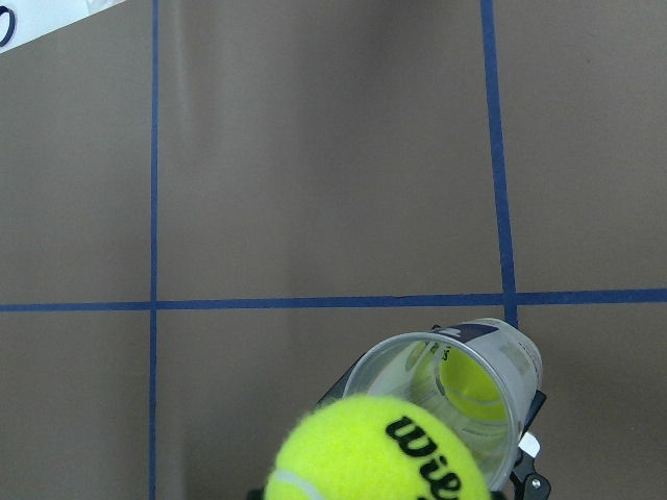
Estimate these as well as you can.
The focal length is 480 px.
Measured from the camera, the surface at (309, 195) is 48.7 cm away.
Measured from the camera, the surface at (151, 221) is 58.4 cm away.
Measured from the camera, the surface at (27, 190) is 69.9 cm away.
